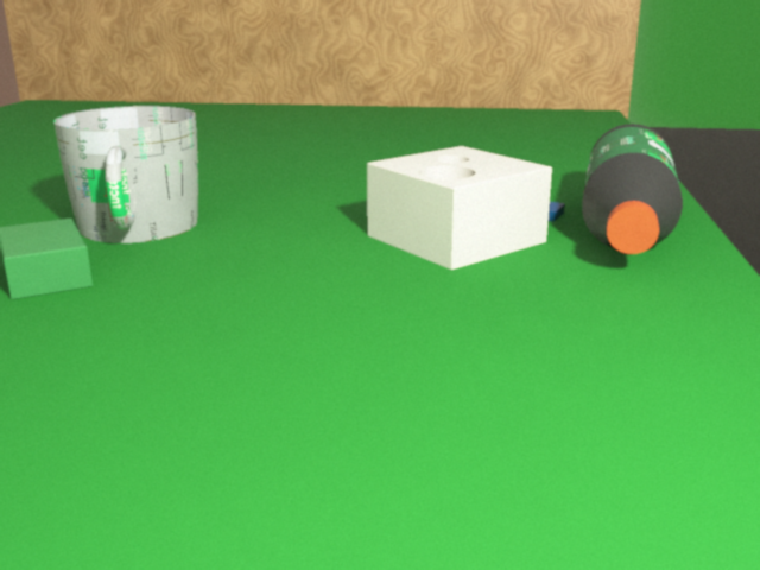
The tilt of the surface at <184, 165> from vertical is 3 deg.
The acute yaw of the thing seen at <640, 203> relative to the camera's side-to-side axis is 74 deg.
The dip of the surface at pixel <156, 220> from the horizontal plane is 84 deg.
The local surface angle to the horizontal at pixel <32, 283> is 90 deg.
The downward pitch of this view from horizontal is 22 deg.
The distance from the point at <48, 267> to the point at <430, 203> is 23.8 cm.
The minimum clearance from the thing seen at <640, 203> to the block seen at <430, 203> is 2.2 cm.
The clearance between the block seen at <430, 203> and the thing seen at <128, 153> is 12.9 cm.
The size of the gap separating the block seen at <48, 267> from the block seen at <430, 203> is 19.5 cm.
